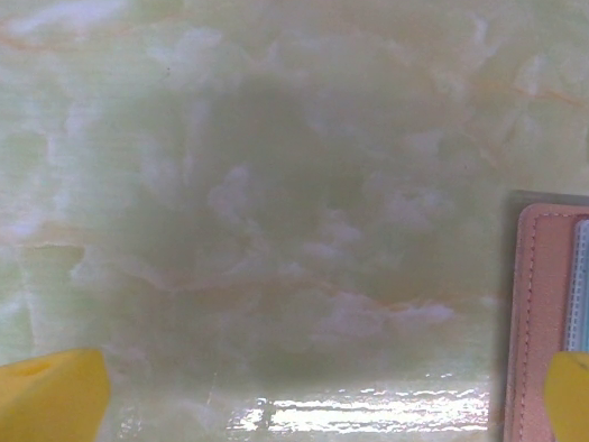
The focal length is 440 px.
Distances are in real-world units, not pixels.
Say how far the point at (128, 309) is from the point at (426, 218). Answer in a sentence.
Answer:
Taking depth into account, the point at (128, 309) and the point at (426, 218) are 8.6 cm apart.
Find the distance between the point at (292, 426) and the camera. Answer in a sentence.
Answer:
The camera is separated from the point at (292, 426) by 12.5 cm.
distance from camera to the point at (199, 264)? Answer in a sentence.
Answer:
The point at (199, 264) sits 12.1 cm from the camera.
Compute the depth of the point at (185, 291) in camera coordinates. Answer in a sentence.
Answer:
Seen from the camera, the point at (185, 291) lies at a depth of 12.1 cm.
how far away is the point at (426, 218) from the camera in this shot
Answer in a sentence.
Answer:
Measured from the camera, the point at (426, 218) is 12.3 cm away.
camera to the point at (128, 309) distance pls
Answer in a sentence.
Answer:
The distance from the camera to the point at (128, 309) is 12.1 cm.
